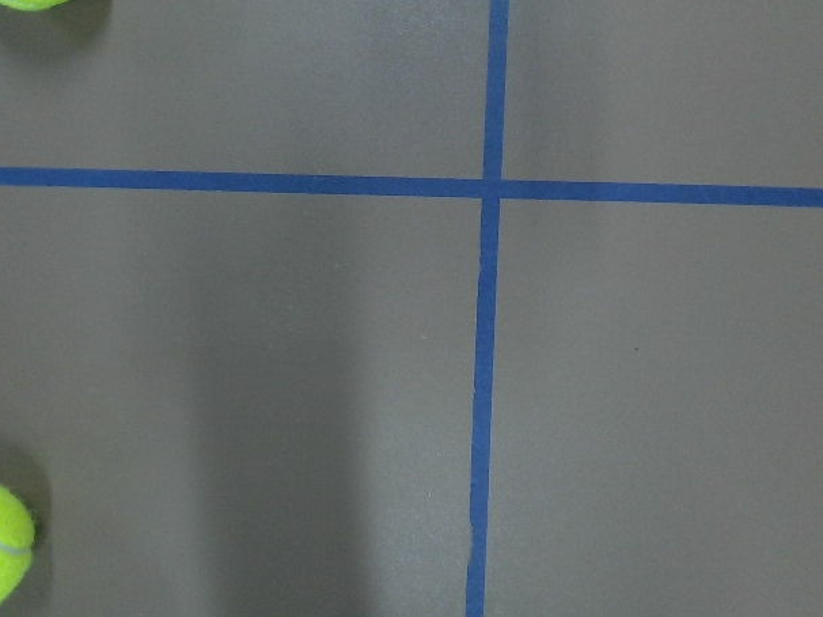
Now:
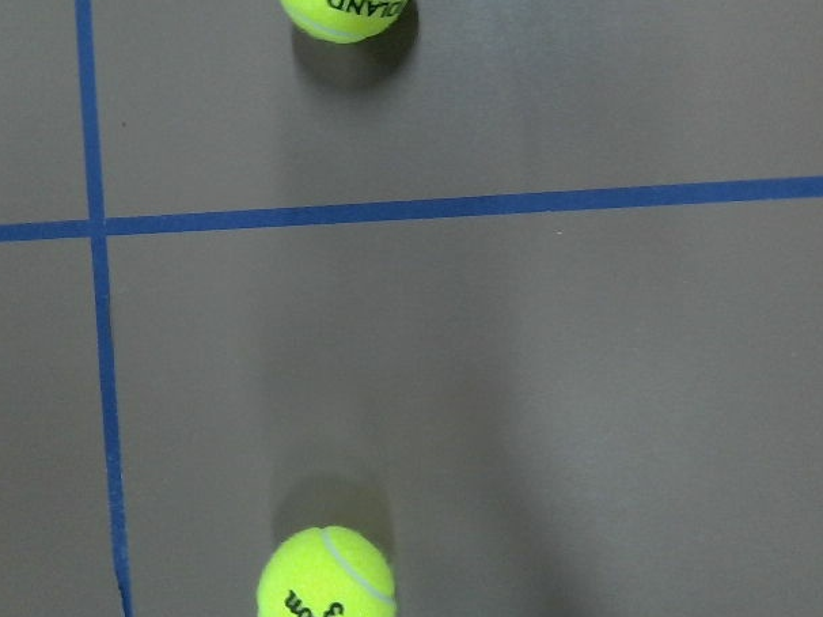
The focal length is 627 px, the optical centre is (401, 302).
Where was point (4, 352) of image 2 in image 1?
out of view
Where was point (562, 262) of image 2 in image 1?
[171, 245]
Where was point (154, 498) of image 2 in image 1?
out of view
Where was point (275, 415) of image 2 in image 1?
out of view
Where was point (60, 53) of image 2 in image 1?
out of view
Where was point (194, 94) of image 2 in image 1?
out of view
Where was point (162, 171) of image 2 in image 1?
out of view
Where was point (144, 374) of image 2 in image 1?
out of view
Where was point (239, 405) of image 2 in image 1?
out of view
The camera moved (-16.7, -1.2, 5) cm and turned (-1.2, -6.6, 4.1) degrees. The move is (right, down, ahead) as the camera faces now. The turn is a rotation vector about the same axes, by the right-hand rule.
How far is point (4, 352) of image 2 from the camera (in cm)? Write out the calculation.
Match in image 1: out of view, so can't triangulate
Depth by eye ~ 35.0 cm
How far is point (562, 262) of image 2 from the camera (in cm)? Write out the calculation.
Match in image 1: (171, 245)
Lens distortion: small
Without the rotation = (171, 245) rotated by (1.2, 6.6, -4.1) degrees = (246, 247)
Shift in x = 246 - 562 = -316 px
Pixels from centre = 246 - 401 = -155 px
Depth = (focal length * move right - pixels from centre * move ahead) / shift = (627 * (-16.7) - (-155) * 5) / (-316) = (-10470.9 - (-775)) / (-316) = -9695.9 / (-316) = 30.7 cm
